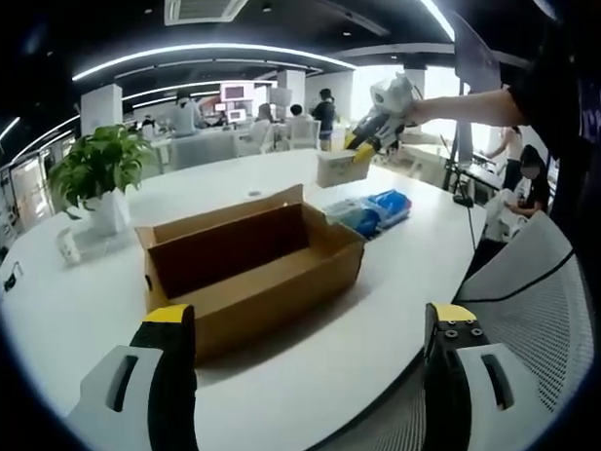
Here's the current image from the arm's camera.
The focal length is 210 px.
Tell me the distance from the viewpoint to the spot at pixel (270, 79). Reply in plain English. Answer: As far as I can tell, the spot at pixel (270, 79) is 571.0 centimetres from the camera.
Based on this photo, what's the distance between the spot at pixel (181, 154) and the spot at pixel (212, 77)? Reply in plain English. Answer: Straight-line distance, the spot at pixel (181, 154) to the spot at pixel (212, 77): 601.2 centimetres.
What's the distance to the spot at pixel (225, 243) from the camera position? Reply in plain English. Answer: In camera coordinates, the spot at pixel (225, 243) has a depth of 31.8 centimetres.
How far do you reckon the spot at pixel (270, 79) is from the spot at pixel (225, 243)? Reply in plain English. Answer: The actual distance between the spot at pixel (270, 79) and the spot at pixel (225, 243) is close to 740.8 centimetres.
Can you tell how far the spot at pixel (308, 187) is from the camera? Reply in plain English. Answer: The spot at pixel (308, 187) lies at roughly 70.4 centimetres from the camera.
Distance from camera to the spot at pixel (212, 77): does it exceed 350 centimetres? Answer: Yes
